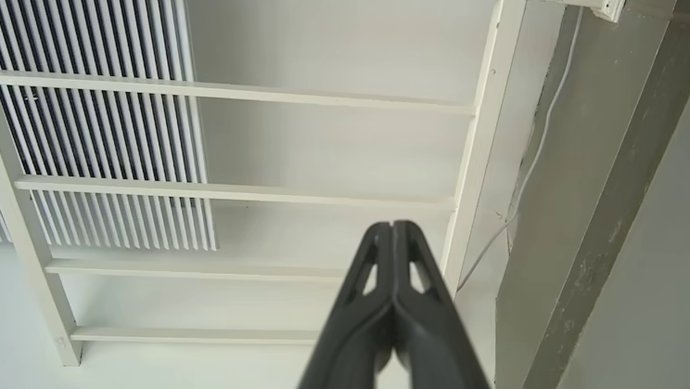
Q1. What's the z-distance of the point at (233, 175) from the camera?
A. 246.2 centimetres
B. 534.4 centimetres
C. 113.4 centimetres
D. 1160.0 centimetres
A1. C

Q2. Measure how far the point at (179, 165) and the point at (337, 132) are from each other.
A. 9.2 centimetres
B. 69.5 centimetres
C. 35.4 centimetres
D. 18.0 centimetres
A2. C

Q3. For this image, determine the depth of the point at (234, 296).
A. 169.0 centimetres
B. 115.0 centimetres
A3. B

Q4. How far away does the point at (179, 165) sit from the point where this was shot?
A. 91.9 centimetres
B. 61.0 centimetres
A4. A

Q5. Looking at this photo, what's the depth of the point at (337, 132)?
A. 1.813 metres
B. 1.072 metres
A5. B

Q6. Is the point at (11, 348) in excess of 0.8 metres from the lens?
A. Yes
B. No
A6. A

